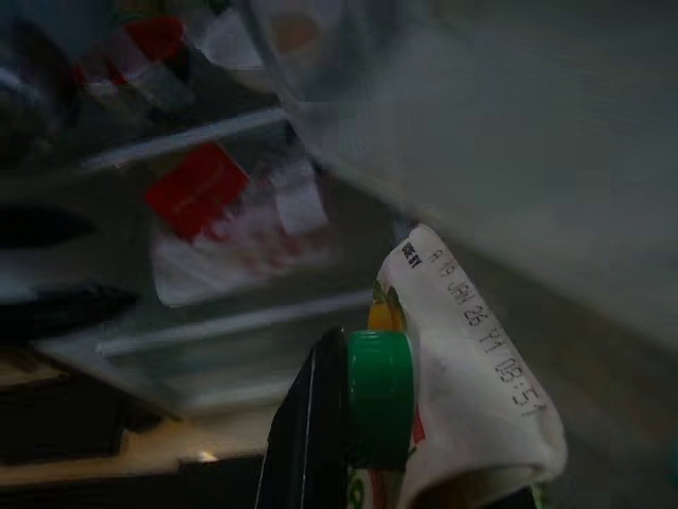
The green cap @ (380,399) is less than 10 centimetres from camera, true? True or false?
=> true
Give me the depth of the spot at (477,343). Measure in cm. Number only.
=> 6.9
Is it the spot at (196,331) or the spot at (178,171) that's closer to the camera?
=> spot at (178,171)
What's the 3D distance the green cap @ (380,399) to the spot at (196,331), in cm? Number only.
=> 51.8
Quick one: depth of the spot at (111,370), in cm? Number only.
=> 61.1
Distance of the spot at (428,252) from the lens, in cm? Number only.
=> 8.9
